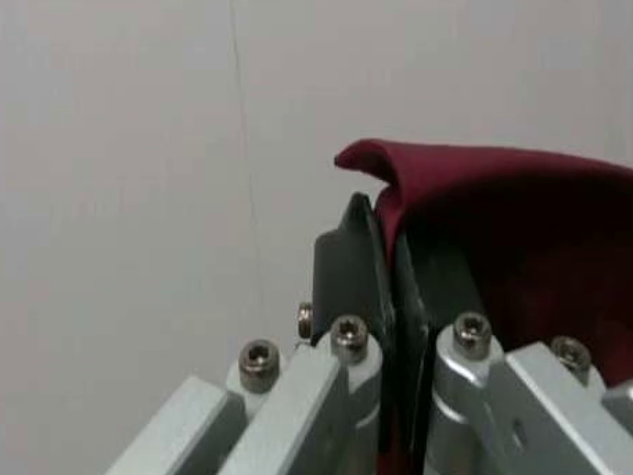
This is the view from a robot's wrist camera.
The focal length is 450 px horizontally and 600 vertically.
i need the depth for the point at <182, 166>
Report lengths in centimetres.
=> Roughly 60.0 centimetres
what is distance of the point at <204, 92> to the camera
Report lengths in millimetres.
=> Roughly 598 millimetres
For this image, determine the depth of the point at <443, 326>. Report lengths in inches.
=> Roughly 3.7 inches
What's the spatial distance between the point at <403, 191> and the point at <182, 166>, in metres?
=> Roughly 0.522 metres
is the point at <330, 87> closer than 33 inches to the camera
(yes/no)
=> Yes
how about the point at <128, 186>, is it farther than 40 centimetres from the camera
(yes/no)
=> Yes
